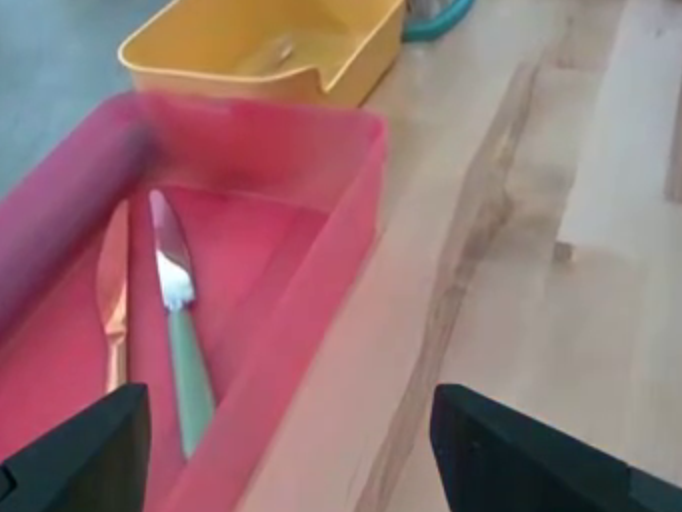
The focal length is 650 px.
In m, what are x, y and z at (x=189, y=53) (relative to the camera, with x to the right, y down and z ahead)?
(-0.113, -0.149, 0.474)

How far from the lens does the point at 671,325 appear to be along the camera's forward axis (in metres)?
0.320

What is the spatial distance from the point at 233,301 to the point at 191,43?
0.224m

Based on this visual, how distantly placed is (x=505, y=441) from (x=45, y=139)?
95.59 inches

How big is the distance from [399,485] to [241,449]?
0.068 metres

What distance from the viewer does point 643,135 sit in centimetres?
42.0

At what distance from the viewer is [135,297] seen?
1.181 ft

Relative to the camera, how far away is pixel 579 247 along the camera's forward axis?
0.360m

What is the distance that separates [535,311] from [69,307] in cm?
25.3

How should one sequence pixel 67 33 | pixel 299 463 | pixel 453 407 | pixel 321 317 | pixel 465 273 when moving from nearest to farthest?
pixel 453 407 → pixel 299 463 → pixel 321 317 → pixel 465 273 → pixel 67 33

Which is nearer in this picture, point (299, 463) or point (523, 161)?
point (299, 463)

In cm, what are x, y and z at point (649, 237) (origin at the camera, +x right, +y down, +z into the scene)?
(15.4, -0.9, 36.0)

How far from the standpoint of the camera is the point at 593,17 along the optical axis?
1.730 ft

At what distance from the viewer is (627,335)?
318mm

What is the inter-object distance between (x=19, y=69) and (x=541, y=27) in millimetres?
2680

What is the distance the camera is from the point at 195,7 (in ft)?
1.553

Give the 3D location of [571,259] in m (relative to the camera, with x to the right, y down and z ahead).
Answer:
(0.115, 0.002, 0.355)

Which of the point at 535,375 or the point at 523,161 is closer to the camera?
the point at 535,375

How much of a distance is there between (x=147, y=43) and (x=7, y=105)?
93.07 inches

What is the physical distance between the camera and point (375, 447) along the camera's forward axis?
0.285 m

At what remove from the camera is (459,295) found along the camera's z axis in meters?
0.344

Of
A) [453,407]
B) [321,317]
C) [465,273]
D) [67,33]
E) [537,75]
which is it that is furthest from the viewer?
[67,33]

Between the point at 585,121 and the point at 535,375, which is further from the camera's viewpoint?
the point at 585,121
